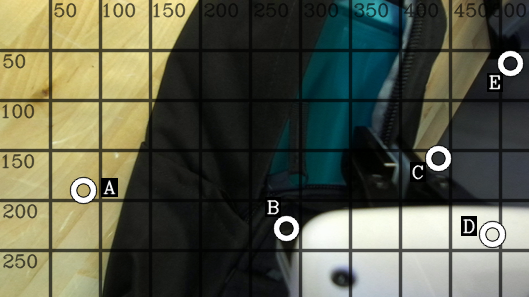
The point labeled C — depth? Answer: 77.3 cm
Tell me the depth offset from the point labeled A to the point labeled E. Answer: 51.9 cm
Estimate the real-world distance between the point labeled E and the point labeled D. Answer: 95.7 cm
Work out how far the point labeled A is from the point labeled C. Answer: 81.7 cm
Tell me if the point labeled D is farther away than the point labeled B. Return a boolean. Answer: false
